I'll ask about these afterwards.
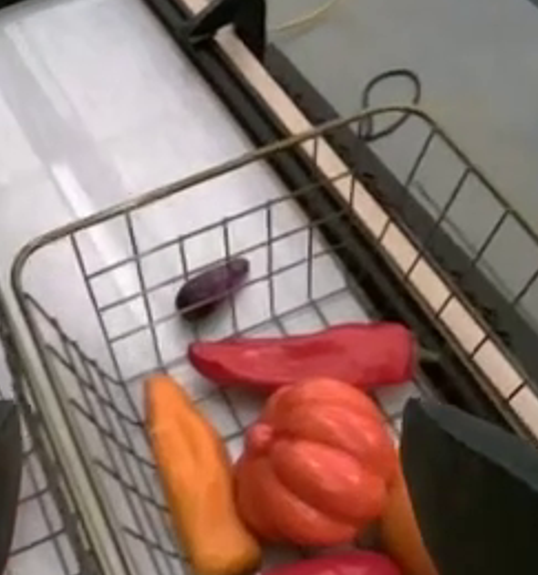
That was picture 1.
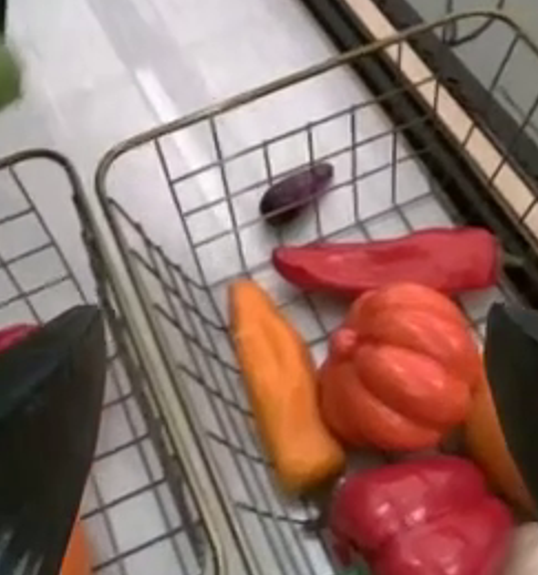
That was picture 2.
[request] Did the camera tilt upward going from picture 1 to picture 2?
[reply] No.
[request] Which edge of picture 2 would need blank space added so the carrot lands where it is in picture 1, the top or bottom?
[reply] Top.
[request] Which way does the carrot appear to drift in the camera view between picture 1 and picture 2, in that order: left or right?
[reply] Right.
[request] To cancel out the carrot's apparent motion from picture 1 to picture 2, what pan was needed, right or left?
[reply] Right.
